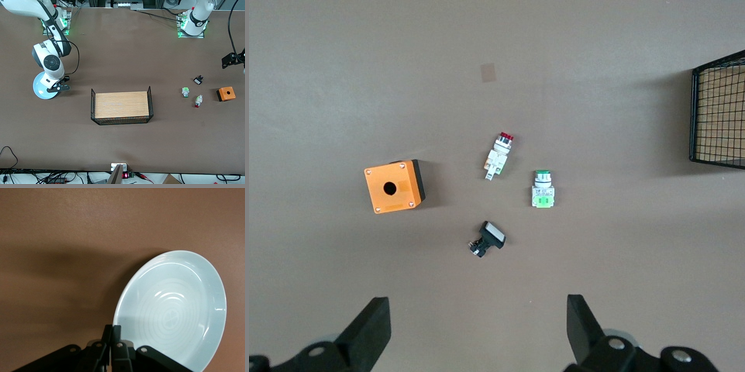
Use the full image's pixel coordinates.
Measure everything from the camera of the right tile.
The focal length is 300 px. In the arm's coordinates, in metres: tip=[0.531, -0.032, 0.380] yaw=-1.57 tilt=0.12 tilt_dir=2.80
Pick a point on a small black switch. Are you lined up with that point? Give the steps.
Small black switch: at (488, 239)
Where the gripper would land: (502, 181)
Error right in the picture ≈ -0.025 m
Error up in the picture ≈ -0.097 m
Picture right, in the arm's axes = (cos(yaw), sin(yaw)) = (cos(-1.57), sin(-1.57)) = (0.001, -1.000)
Picture up, in the arm's axes = (-sin(yaw), cos(yaw)) = (1.000, 0.001)
Move = error right * picture right + error up * picture up = -0.025 * (0.001, -1.000) + (-0.097) * (1.000, 0.001) = (-0.097, 0.025) m
Goal = tip + move = (0.531, -0.032) + (-0.097, 0.025) = (0.434, -0.007) m
Distance to move = sqrt((-0.097)^2 + 0.025^2) = 0.100 m
Lined up (within 0.02 m)? 0.100 >= 0.02, so no
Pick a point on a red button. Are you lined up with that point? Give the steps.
Red button: at (499, 154)
Where the gripper would land: (502, 181)
Error right in the picture ≈ -0.004 m
Error up in the picture ≈ 0.053 m
Picture right, in the arm's axes = (cos(yaw), sin(yaw)) = (cos(-1.57), sin(-1.57)) = (0.001, -1.000)
Picture up, in the arm's axes = (-sin(yaw), cos(yaw)) = (1.000, 0.001)
Move = error right * picture right + error up * picture up = -0.004 * (0.001, -1.000) + 0.053 * (1.000, 0.001) = (0.053, 0.004) m
Goal = tip + move = (0.531, -0.032) + (0.053, 0.004) = (0.584, -0.028) m
Distance to move = sqrt(0.053^2 + 0.004^2) = 0.053 m
Lined up (within 0.02 m)? 0.053 >= 0.02, so no
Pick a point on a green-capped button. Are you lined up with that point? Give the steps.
Green-capped button: at (543, 190)
Where the gripper would land: (502, 181)
Error right in the picture ≈ 0.071 m
Error up in the picture ≈ -0.010 m
Picture right, in the arm's axes = (cos(yaw), sin(yaw)) = (cos(-1.57), sin(-1.57)) = (0.001, -1.000)
Picture up, in the arm's axes = (-sin(yaw), cos(yaw)) = (1.000, 0.001)
Move = error right * picture right + error up * picture up = 0.071 * (0.001, -1.000) + (-0.010) * (1.000, 0.001) = (-0.010, -0.071) m
Goal = tip + move = (0.531, -0.032) + (-0.010, -0.071) = (0.521, -0.103) m
Distance to move = sqrt((-0.010)^2 + (-0.071)^2) = 0.072 m
Lined up (within 0.02 m)? 0.072 >= 0.02, so no
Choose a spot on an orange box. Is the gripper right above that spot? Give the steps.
Orange box: at (392, 187)
Where the gripper would land: (502, 181)
Error right in the picture ≈ -0.180 m
Error up in the picture ≈ 0.002 m
Picture right, in the arm's axes = (cos(yaw), sin(yaw)) = (cos(-1.57), sin(-1.57)) = (0.001, -1.000)
Picture up, in the arm's axes = (-sin(yaw), cos(yaw)) = (1.000, 0.001)
Move = error right * picture right + error up * picture up = -0.180 * (0.001, -1.000) + 0.002 * (1.000, 0.001) = (0.002, 0.180) m
Goal = tip + move = (0.531, -0.032) + (0.002, 0.180) = (0.533, 0.148) m
Distance to move = sqrt(0.002^2 + 0.180^2) = 0.180 m
Lined up (within 0.02 m)? 0.180 >= 0.02, so no
